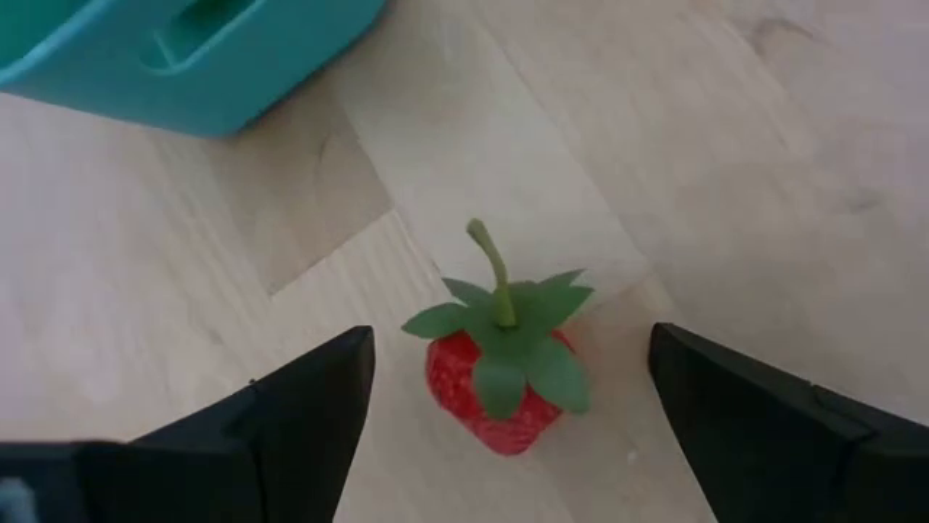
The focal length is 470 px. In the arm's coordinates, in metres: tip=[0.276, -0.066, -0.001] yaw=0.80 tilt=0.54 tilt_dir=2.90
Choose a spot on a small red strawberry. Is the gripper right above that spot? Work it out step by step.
Small red strawberry: at (504, 372)
Going straight down, the gripper lands at: (513, 344)
Offset right in the image ≈ 0.002 m
Offset up in the image ≈ -0.004 m
Image right, in the arm's axes = (cos(yaw), sin(yaw)) = (cos(0.80), sin(0.80)) = (0.697, 0.717)
Image up, in the arm's axes = (-sin(yaw), cos(yaw)) = (-0.717, 0.697)
Move = offset right × image right + offset up × image up = 0.002 × (0.697, 0.717) + (-0.004) × (-0.717, 0.697) = (0.004, -0.001) m
Goal = tip + move = (0.276, -0.066) + (0.004, -0.001) = (0.280, -0.067) m
Distance to move = √(0.004² + (-0.001)²) = 0.004 m
Lined up (within 0.02 m)? 0.004 < 0.02, so yes
